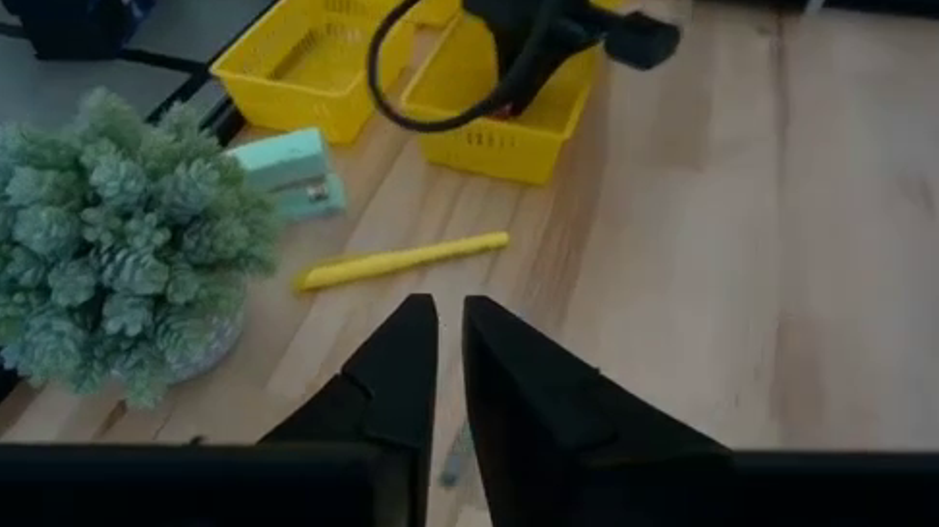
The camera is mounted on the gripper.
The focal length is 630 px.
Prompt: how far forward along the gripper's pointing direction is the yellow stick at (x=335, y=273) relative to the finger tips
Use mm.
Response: Approximately 248 mm

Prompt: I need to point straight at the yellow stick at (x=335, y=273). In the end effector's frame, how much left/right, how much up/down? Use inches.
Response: 2.0 in left, 4.0 in down

